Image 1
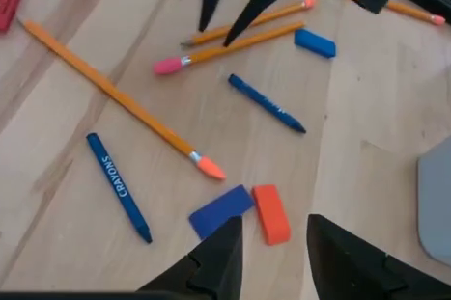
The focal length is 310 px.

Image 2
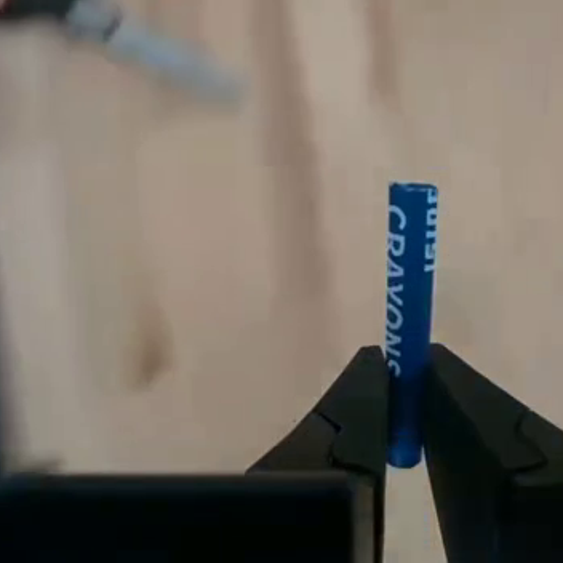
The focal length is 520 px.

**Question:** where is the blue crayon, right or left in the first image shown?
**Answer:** left

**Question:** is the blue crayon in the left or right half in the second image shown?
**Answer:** right

